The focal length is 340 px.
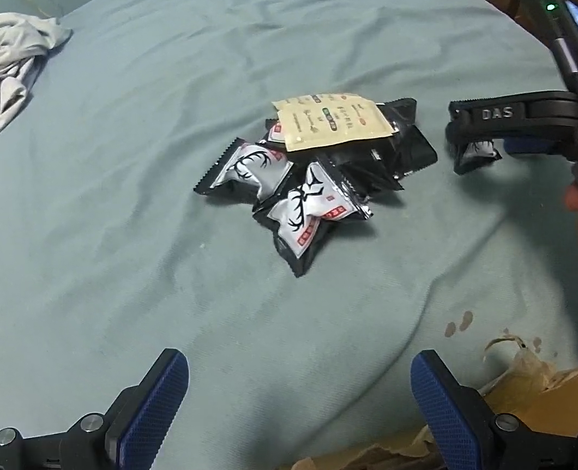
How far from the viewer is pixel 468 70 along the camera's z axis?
303mm

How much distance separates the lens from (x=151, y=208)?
24.0 cm

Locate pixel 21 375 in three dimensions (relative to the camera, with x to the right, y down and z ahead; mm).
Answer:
(-213, 105, 185)

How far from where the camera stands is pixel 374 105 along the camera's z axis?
23.7 cm

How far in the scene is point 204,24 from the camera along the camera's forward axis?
1.202 ft

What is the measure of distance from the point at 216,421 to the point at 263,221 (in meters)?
0.132

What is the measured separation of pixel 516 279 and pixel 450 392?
16.8 cm

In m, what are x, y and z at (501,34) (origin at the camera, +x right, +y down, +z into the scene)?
(0.300, -0.299, 0.349)

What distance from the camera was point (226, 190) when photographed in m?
0.231

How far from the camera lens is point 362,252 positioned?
216 mm

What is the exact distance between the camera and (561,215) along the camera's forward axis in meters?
0.220

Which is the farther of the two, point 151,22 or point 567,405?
point 151,22

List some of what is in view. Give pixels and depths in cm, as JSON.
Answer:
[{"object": "torn cardboard box", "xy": [572, 403], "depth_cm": 11.5}]

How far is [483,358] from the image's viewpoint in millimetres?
177

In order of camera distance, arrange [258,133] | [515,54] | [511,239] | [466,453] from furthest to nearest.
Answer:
[515,54]
[258,133]
[511,239]
[466,453]

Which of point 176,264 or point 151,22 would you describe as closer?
point 176,264

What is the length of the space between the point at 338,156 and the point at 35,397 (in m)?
0.284

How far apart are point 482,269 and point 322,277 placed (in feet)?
0.370
